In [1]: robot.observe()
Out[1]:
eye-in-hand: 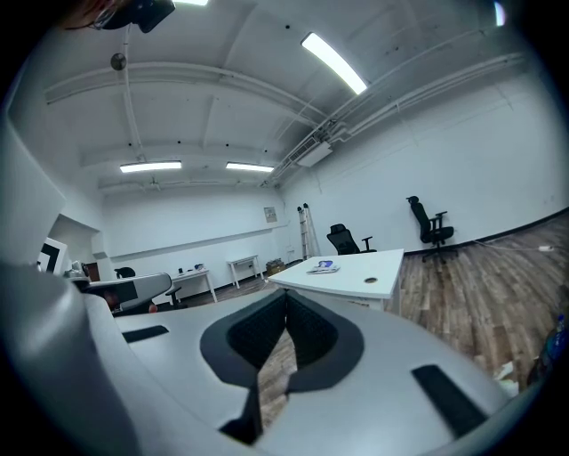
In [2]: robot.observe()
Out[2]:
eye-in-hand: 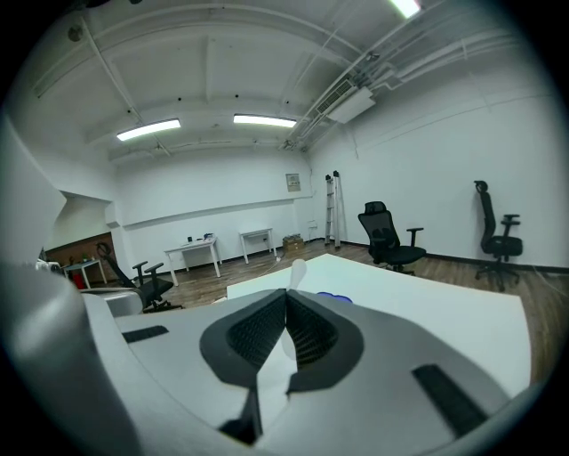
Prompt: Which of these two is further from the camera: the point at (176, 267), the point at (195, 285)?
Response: point at (176, 267)

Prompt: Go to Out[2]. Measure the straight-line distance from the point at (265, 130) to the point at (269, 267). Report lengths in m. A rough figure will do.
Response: 3.2

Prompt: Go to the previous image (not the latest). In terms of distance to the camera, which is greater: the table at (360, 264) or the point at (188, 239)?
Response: point at (188, 239)

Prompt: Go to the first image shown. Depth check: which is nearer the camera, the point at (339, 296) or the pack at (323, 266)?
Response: point at (339, 296)

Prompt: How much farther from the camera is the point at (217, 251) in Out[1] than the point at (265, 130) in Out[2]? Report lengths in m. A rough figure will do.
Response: 0.5

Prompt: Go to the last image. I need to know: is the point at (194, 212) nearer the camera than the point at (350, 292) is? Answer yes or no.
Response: No

